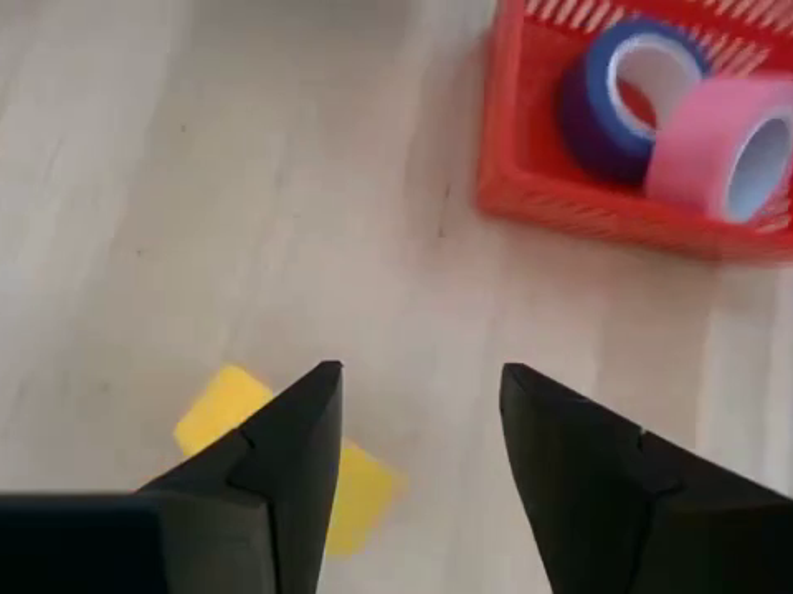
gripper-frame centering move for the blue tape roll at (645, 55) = right 9.5 centimeters; up 7.1 centimeters
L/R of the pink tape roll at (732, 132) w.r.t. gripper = right
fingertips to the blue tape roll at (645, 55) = 18.0 centimeters
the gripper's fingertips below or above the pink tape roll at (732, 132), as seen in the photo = below
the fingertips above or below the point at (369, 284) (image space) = below
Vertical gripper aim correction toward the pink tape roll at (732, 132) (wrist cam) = up
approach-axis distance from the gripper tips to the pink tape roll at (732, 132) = 9.3 centimeters
